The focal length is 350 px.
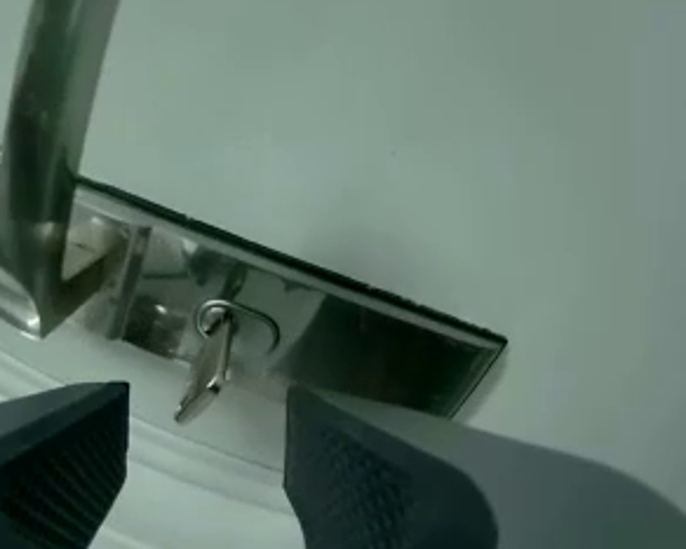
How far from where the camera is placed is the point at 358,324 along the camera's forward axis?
0.524 ft

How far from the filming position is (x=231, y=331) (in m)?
0.149

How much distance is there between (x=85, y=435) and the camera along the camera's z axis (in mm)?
63

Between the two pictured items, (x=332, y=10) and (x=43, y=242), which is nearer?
(x=43, y=242)

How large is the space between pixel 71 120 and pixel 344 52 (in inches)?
3.95

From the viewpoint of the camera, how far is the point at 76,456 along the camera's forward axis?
0.060m

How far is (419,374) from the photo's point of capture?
17.7cm

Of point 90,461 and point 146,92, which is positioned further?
point 146,92

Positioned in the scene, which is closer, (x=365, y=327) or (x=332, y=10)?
(x=332, y=10)

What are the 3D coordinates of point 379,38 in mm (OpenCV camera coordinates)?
(19, -87, 122)

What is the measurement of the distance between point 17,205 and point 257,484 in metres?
0.198

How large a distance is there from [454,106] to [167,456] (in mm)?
223

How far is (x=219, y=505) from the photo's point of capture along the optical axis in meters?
0.195

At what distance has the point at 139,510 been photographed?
182mm

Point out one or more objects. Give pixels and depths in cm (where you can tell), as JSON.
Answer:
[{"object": "handle", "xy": [52, 125], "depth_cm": 6.3}, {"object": "small key", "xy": [210, 355]}, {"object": "plate", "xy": [386, 331], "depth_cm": 16.3}]

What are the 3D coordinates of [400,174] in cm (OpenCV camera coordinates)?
(2.4, -3.9, 14.4)

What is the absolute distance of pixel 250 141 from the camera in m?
0.129

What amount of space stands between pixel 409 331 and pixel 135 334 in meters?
0.124
